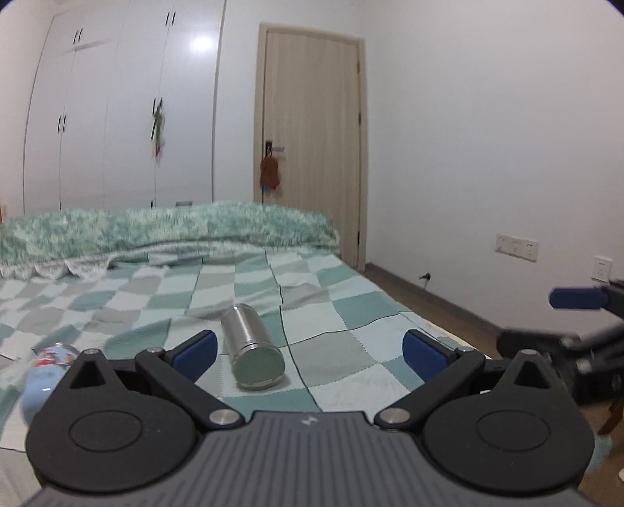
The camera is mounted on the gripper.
the steel cup distance from viewpoint (meters) = 0.33
checked bedspread pixel = (331, 351)
